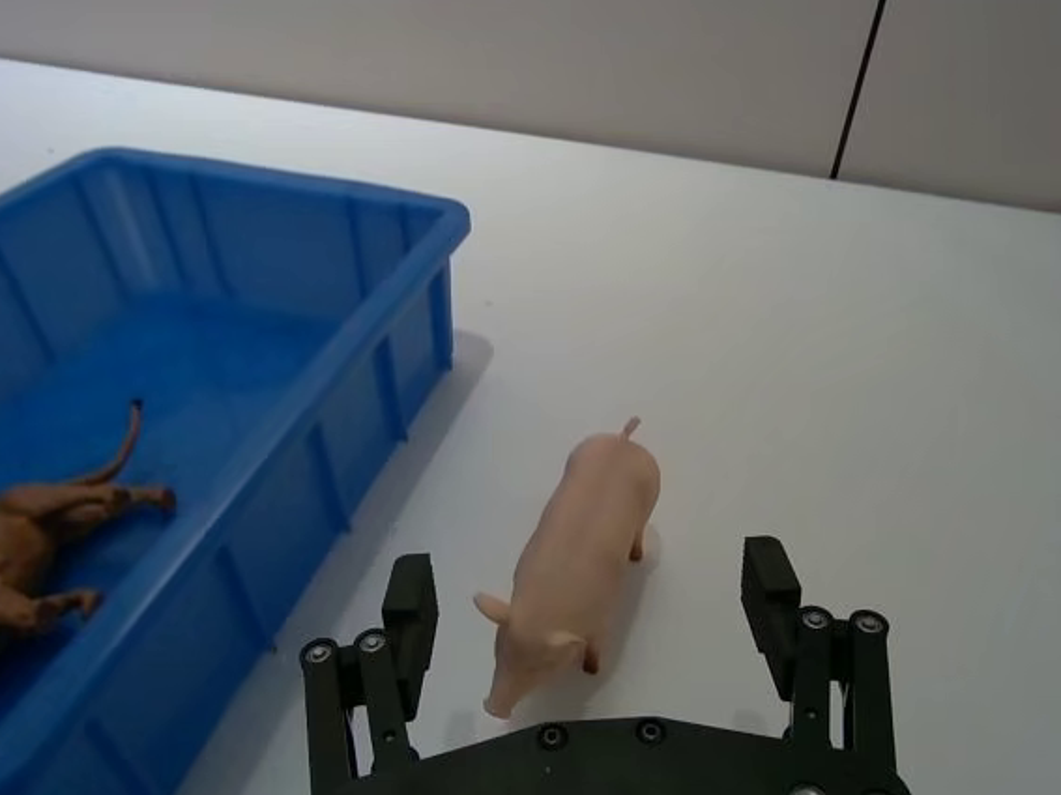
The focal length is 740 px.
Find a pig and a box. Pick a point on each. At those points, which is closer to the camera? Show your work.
Pig: at (575, 556), depth: about 19.8 cm
Box: at (388, 380), depth: about 26.3 cm
Comparison: 19.8 < 26.3
Closer: pig
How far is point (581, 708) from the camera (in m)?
0.215
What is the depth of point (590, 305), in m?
0.372
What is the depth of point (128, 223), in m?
0.330
